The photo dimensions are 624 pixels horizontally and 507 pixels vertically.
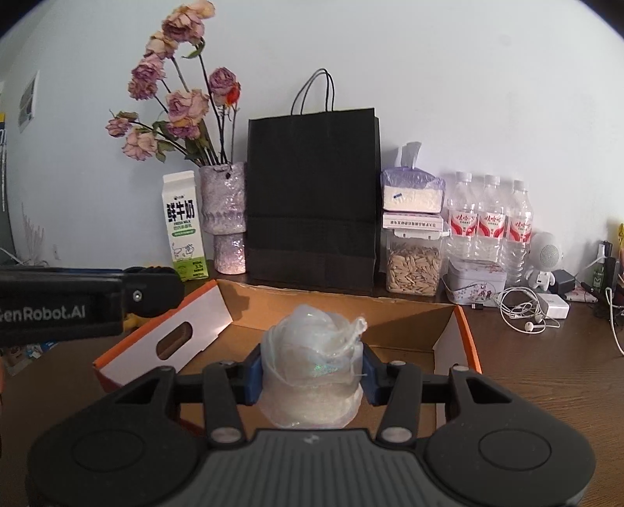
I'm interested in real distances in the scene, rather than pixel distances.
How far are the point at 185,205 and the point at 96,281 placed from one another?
20.64 inches

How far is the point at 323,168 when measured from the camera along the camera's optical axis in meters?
0.483

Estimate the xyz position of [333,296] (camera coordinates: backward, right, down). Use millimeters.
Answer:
(-353, 25, 19)

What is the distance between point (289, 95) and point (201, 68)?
286 millimetres

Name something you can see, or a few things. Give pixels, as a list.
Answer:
- crumpled clear plastic bag (312, 367)

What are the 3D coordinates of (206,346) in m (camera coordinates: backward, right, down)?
(-0.363, -0.142, 0.087)

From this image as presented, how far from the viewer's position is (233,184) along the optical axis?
1.782ft

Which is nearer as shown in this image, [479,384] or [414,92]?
[479,384]

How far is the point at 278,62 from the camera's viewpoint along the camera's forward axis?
1.691 feet

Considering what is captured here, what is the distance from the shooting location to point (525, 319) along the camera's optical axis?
38.5 cm

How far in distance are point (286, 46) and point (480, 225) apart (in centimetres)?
56.9

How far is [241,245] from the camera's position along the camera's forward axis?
2.001ft

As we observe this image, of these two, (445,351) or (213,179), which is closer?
(445,351)

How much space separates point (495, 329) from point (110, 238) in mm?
1181

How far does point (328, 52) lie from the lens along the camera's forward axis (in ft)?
1.570

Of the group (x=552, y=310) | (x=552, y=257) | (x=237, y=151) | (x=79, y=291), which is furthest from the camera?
(x=237, y=151)

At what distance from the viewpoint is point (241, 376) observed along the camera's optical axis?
0.329 feet

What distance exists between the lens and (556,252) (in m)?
0.424
